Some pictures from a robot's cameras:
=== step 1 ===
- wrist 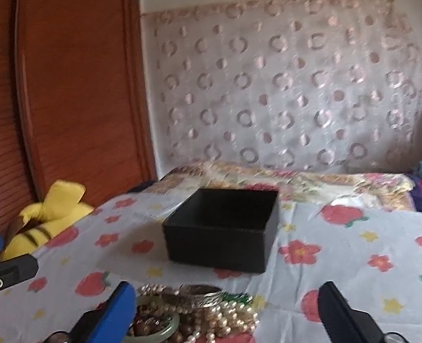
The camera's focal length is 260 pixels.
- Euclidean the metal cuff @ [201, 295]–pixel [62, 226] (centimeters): 66
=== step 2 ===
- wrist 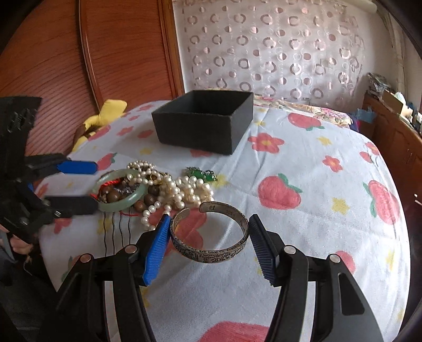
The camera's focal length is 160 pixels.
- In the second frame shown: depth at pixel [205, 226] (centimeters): 14
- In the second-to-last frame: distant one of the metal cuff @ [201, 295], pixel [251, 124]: pixel [251, 124]
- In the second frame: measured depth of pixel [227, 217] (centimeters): 15
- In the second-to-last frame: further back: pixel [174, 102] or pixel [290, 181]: pixel [174, 102]
